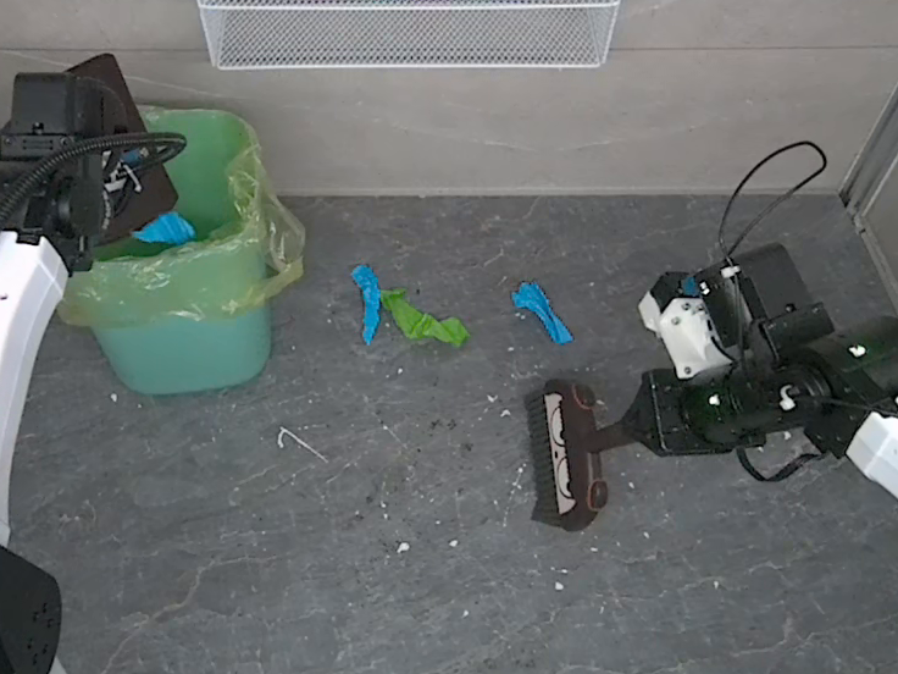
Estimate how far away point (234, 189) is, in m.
0.873
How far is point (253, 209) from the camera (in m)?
0.857
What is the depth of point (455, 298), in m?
1.129
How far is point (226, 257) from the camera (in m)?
0.833
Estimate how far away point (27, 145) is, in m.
0.596
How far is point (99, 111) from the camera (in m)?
0.642
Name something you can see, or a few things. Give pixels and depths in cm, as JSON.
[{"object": "blue paper scrap", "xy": [531, 296], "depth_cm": 110.7}, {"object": "lime green paper scrap", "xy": [444, 329], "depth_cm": 106.9}]
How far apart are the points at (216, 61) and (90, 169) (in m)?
0.375
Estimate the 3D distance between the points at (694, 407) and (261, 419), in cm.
51.3
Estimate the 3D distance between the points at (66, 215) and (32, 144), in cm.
7.7
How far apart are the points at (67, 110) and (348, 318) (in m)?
0.558
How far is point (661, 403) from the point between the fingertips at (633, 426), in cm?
10.9
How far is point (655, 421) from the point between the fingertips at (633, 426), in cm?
11.0
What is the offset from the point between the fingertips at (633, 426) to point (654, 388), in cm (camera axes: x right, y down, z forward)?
-1.1, -4.7, -10.1
